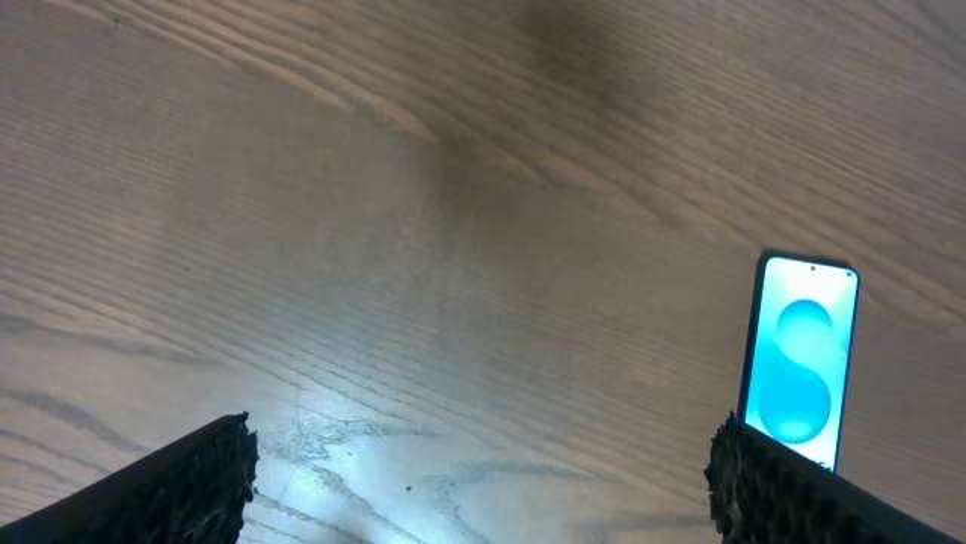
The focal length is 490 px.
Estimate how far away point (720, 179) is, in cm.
34.9
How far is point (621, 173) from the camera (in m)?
0.341
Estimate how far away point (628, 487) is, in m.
0.336
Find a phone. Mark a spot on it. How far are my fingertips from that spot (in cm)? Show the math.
Where the fingertips would meet: at (482, 446), depth ≈ 9.5 cm
Phone: at (806, 287), depth ≈ 34.5 cm
Forward = object depth − fingertip depth = 34.5 − 9.5 = 25.0 cm
Right of the fingertips ≈ 22.8 cm
Down from the fingertips ≈ -2.3 cm
Distance = √(forward² + right² + down²) = √(25.0² + 22.8² + (-2.3)²) = 33.9 cm
